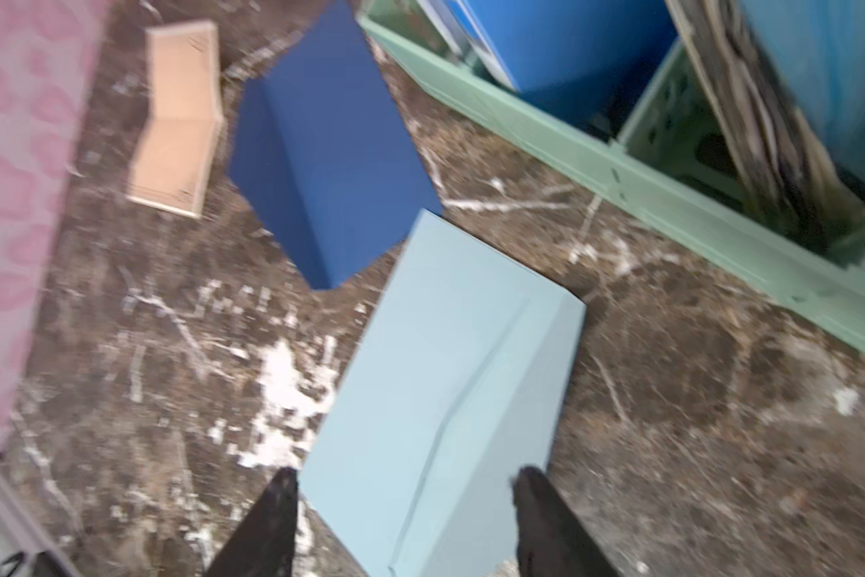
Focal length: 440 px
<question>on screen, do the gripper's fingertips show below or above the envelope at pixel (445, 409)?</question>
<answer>Below.</answer>
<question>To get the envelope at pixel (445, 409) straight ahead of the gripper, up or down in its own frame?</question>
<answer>Down.</answer>
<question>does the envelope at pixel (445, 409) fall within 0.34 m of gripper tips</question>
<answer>Yes.</answer>
